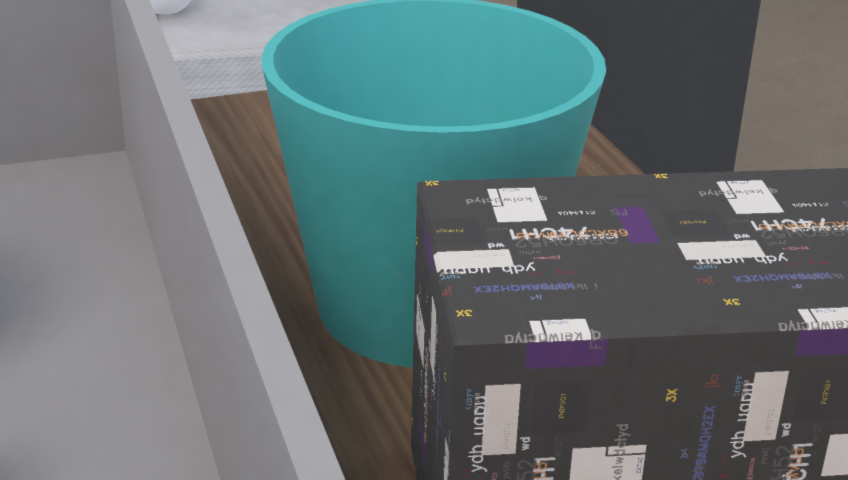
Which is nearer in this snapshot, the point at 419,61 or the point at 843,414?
the point at 843,414

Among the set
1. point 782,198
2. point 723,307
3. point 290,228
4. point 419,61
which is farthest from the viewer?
point 290,228

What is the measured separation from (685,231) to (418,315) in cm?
6.3

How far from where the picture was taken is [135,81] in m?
0.381

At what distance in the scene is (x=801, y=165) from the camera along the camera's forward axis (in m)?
2.429

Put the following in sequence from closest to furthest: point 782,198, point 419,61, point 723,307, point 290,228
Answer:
point 723,307 → point 782,198 → point 419,61 → point 290,228

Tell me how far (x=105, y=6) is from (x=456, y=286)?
8.79 inches

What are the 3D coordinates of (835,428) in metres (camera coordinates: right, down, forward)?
(0.079, 0.036, 0.257)

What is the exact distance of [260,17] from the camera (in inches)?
54.38

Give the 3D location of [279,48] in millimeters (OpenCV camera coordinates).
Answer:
(-38, -50, 349)

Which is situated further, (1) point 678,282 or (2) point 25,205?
(2) point 25,205

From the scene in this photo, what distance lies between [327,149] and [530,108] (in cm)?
8.0

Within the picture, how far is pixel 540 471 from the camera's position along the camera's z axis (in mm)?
254

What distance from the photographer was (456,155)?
310mm

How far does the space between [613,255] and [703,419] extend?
0.036 meters

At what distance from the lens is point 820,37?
9.766 ft

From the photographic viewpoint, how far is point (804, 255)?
0.265 metres

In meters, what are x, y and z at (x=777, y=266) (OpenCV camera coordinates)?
(0.069, 0.005, 0.261)

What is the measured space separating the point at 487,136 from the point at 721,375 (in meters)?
0.088

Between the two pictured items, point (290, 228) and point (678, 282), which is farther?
point (290, 228)

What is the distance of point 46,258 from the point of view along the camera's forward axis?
1.291ft

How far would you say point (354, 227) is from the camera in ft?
1.083

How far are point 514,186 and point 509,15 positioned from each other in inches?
3.98
